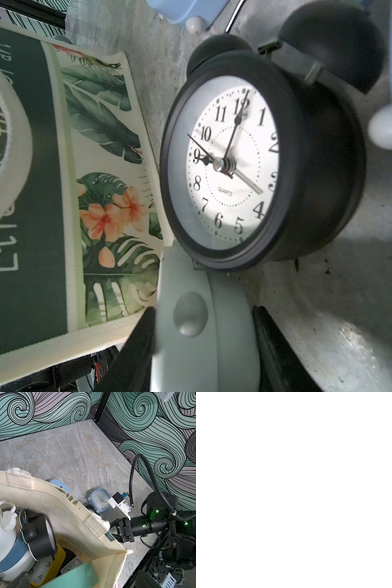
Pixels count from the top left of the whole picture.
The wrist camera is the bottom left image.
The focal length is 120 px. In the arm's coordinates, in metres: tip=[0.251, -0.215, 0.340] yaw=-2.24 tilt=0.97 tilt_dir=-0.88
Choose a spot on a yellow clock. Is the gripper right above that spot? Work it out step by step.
Yellow clock: pixel (57, 562)
Spot straight below the gripper: (54, 572)
Offset right in the image: about 0.005 m
Offset up in the image: about 0.022 m
Image right, in the arm's axes = (cos(yaw), sin(yaw)) = (cos(-2.24), sin(-2.24)) = (-0.620, -0.784)
Image up, in the arm's axes = (-sin(yaw), cos(yaw)) = (0.784, -0.620)
Move = offset right * image right + offset up * image up = 0.005 * (-0.620, -0.784) + 0.022 * (0.784, -0.620) = (0.014, -0.018) m
Target = tip + move = (0.251, -0.215) + (0.014, -0.018) = (0.265, -0.233) m
Length of the move = sqrt(0.014^2 + (-0.018)^2) = 0.023 m
Lined up (within 0.02 m)? 0.023 >= 0.02, so no
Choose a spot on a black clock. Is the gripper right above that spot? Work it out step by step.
Black clock: pixel (40, 537)
Spot straight below the gripper: (54, 572)
Offset right in the image: about -0.040 m
Offset up in the image: about 0.058 m
Image right, in the arm's axes = (cos(yaw), sin(yaw)) = (cos(-2.24), sin(-2.24)) = (-0.620, -0.784)
Image up, in the arm's axes = (-sin(yaw), cos(yaw)) = (0.784, -0.620)
Move = offset right * image right + offset up * image up = -0.040 * (-0.620, -0.784) + 0.058 * (0.784, -0.620) = (0.070, -0.005) m
Target = tip + move = (0.251, -0.215) + (0.070, -0.005) = (0.321, -0.220) m
Length of the move = sqrt(0.070^2 + (-0.005)^2) = 0.070 m
Lined up (within 0.02 m)? 0.070 >= 0.02, so no
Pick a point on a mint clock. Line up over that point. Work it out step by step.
Mint clock: pixel (67, 584)
Spot straight below the gripper: (54, 572)
Offset right in the image: about 0.014 m
Offset up in the image: about -0.016 m
Image right, in the arm's axes = (cos(yaw), sin(yaw)) = (cos(-2.24), sin(-2.24)) = (-0.620, -0.784)
Image up, in the arm's axes = (-sin(yaw), cos(yaw)) = (0.784, -0.620)
Move = offset right * image right + offset up * image up = 0.014 * (-0.620, -0.784) + (-0.016) * (0.784, -0.620) = (-0.021, -0.001) m
Target = tip + move = (0.251, -0.215) + (-0.021, -0.001) = (0.230, -0.216) m
Length of the move = sqrt((-0.021)^2 + (-0.001)^2) = 0.021 m
Lined up before the move (within 0.02 m)? 0.021 >= 0.02, so no
